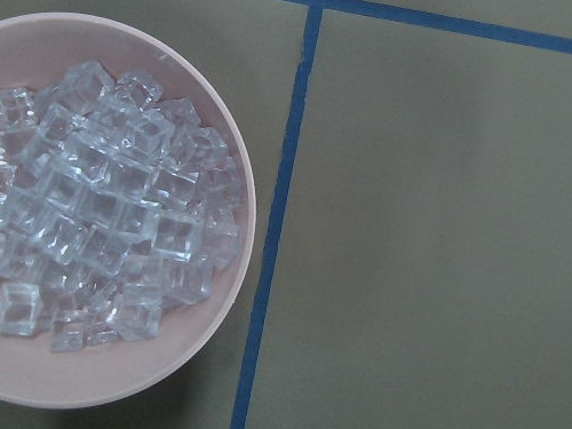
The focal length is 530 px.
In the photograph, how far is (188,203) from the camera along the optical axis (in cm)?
31.4

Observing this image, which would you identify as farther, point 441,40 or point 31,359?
point 441,40

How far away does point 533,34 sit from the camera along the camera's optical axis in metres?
0.358

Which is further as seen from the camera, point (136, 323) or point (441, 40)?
point (441, 40)

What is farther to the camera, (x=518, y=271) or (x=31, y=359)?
(x=518, y=271)

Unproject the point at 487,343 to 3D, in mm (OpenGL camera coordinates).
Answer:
(140, -90, -370)

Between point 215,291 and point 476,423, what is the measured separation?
20.9 centimetres

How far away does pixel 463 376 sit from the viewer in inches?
14.61

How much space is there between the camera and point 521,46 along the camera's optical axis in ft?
1.176

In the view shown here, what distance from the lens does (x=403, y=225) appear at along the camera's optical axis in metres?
0.366

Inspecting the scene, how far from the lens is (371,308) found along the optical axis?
0.369 m

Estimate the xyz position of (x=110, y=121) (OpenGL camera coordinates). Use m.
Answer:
(-0.103, 0.054, -0.309)

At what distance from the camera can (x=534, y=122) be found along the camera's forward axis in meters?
0.361

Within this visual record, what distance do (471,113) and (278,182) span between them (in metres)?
0.142

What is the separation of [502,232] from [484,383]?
106mm

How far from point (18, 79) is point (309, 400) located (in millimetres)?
279

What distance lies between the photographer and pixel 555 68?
359 mm

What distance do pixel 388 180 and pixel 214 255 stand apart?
5.22 inches

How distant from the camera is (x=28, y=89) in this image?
321mm

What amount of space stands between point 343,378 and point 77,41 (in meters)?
0.273

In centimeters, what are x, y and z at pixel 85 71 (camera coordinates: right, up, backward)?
(-12.0, 8.5, -31.4)
